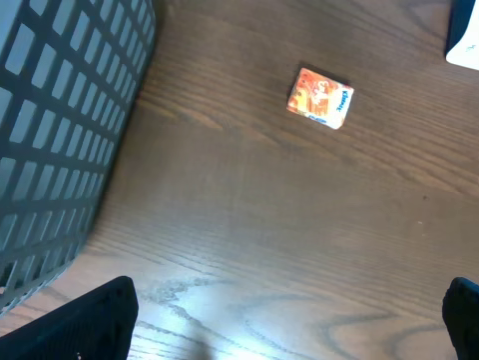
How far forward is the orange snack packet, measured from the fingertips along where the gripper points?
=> 350 mm.
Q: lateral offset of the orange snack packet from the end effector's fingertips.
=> 41 mm to the right.
